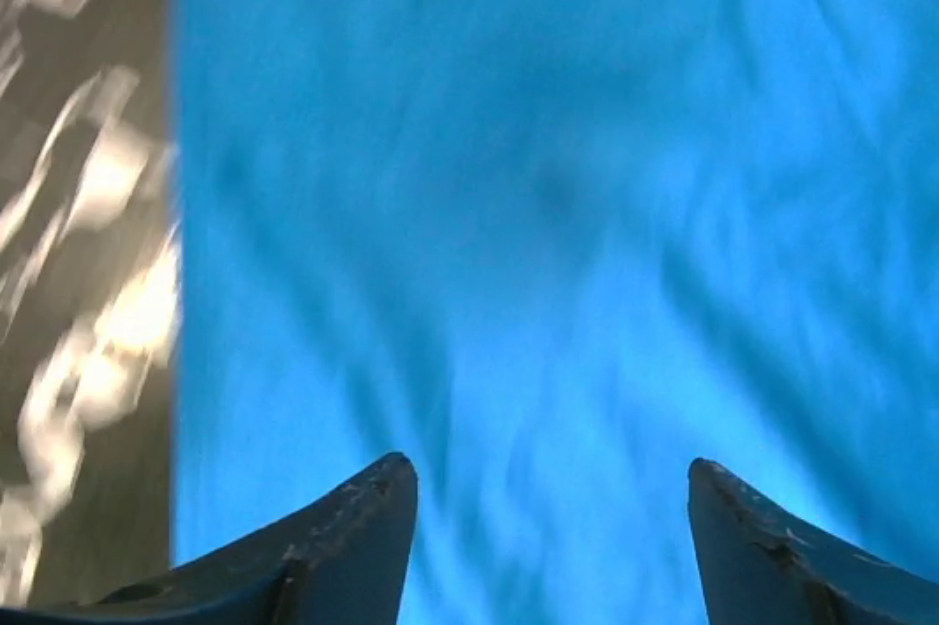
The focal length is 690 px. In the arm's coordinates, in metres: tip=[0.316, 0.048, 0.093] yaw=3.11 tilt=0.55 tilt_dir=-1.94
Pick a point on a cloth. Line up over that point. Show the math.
Cloth: at (552, 227)
Where the gripper would land: (509, 359)
Offset right in the picture ≈ 0.014 m
Offset up in the picture ≈ 0.042 m
Picture right, in the arm's axes = (cos(yaw), sin(yaw)) = (cos(3.11), sin(3.11)) = (-1.000, 0.032)
Picture up, in the arm's axes = (-sin(yaw), cos(yaw)) = (-0.032, -1.000)
Move = offset right × picture right + offset up × picture up = 0.014 × (-1.000, 0.032) + 0.042 × (-0.032, -1.000) = (-0.015, -0.042) m
New position = tip + move = (0.316, 0.048) + (-0.015, -0.042) = (0.301, 0.006) m
Distance to move = √((-0.015)² + (-0.042)²) = 0.045 m
Lined up already (within 0.02 m)? 0.045 ≥ 0.02, so no
